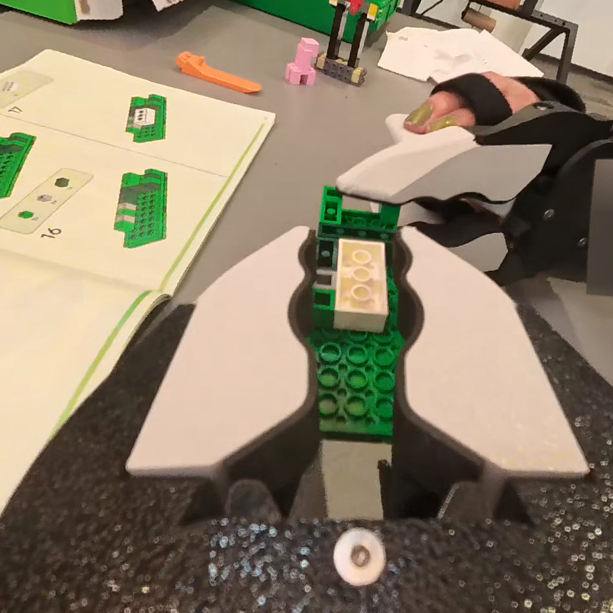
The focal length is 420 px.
From this vantage point, how far off is the grey table at (314,139)? Give it in metres. roughly 0.332 meters
What's the depth of the open instruction booklet at (41,248) in this frame? Give it in metres. roughly 0.209 meters
Which one is deeper in the image, point (138,52) or the long green lego assembly at (355,374)? point (138,52)
Say the depth of the white brick at (361,284). Give it in metres. roughly 0.134 meters
Which sits further from the lens, point (304,499) or point (540,58)? point (540,58)
Not the pixel distance, the real one: how far is the white brick at (361,284) from the open instruction booklet at (41,248)? Give it in metres. roughly 0.158 meters
